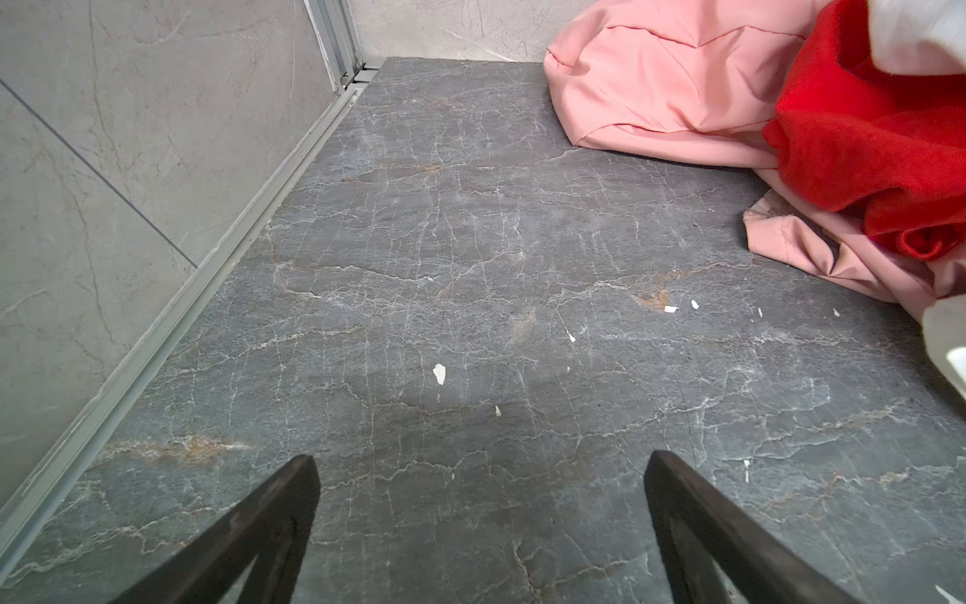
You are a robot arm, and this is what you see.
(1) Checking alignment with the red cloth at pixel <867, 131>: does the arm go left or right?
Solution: Right
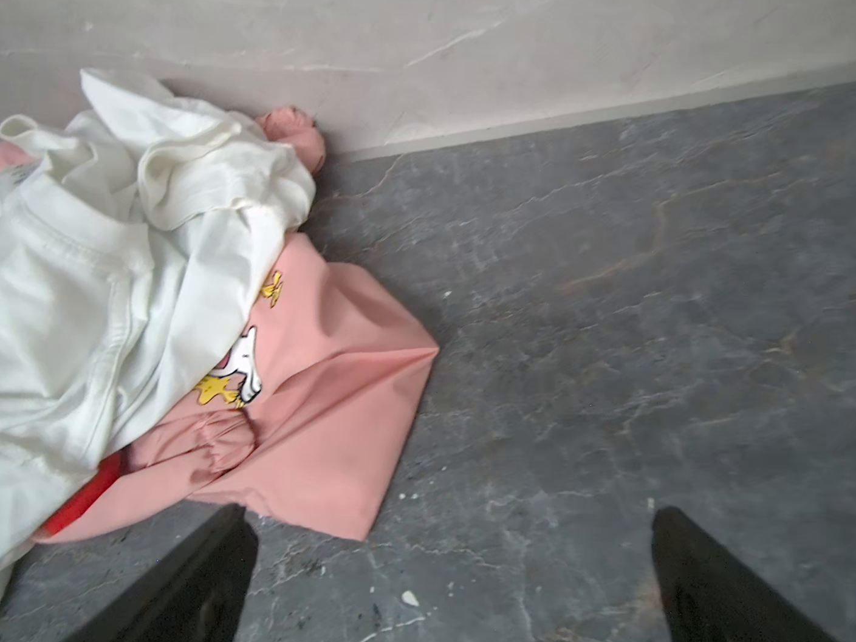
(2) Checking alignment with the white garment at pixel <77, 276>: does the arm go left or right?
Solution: Left
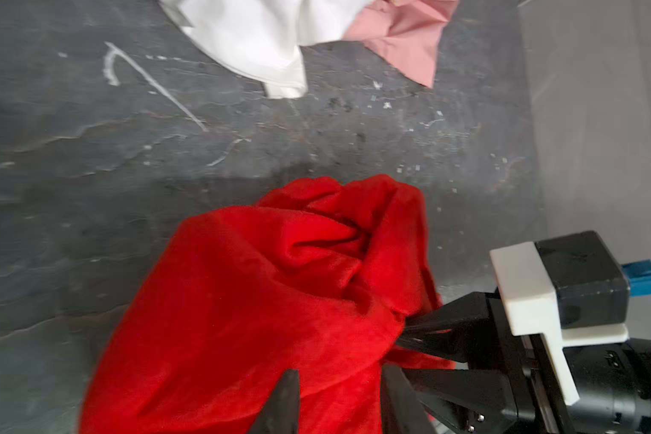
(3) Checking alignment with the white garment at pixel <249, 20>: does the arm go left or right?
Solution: Left
